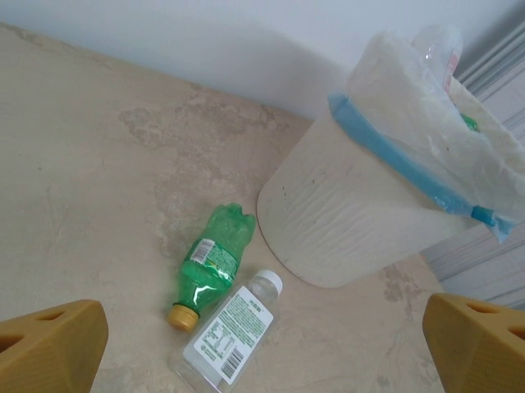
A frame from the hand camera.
Input: how much further forward from the fingertips to the green plastic bottle seen at (210, 265)
Report lengths in cm. Answer in JSON.
Output: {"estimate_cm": 21.3}
Input: Work out how far left or right the green plastic bottle seen at (210, 265) is from the claw. Report lengths in cm. Answer in JSON. Use signs: + is right.
Output: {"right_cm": -5.6}
